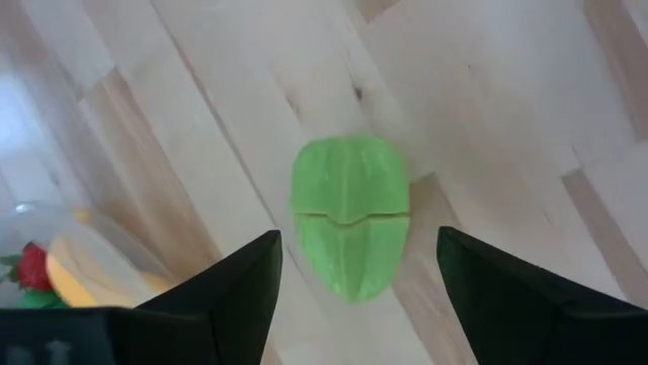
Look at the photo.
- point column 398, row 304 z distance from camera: 6.9 in.
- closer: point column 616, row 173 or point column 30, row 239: Point column 616, row 173.
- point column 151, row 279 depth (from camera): 7.5 in.
